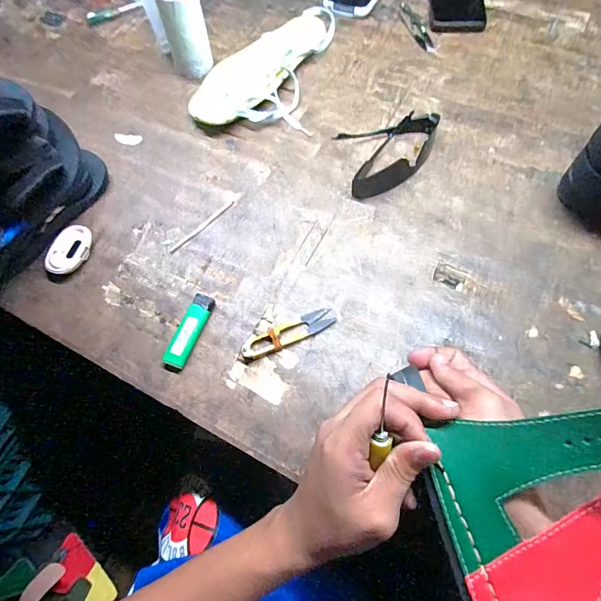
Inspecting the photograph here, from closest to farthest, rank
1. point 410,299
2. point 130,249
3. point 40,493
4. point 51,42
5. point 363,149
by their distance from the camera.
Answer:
point 410,299 → point 130,249 → point 363,149 → point 51,42 → point 40,493

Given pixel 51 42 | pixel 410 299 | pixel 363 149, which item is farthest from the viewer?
pixel 51 42

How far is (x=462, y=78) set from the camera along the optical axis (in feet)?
1.74

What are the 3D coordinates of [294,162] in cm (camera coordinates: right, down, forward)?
(-0.8, -17.6, 48.8)

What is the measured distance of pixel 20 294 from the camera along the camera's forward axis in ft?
1.36

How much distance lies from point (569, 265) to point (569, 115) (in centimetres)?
21.8

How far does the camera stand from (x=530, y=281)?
0.40 m

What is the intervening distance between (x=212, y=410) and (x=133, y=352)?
0.11 metres

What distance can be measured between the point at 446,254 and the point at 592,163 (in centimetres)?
15.9

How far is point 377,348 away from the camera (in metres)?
0.38

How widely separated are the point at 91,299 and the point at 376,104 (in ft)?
1.44

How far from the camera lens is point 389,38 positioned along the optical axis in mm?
572

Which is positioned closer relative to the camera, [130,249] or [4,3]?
[130,249]

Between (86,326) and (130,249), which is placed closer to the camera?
(86,326)

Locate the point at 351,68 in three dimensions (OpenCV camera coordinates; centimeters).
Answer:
(7.2, -32.8, 55.2)

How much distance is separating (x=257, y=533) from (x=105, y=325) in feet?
0.87

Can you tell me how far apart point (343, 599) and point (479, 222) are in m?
0.45

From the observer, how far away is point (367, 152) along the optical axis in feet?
1.59

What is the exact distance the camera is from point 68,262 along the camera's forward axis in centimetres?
41.9

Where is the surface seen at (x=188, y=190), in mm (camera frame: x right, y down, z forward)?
(-141, -138, 476)

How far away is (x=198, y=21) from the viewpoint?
1.674ft

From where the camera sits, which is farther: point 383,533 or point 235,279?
point 235,279

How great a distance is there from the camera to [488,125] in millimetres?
493
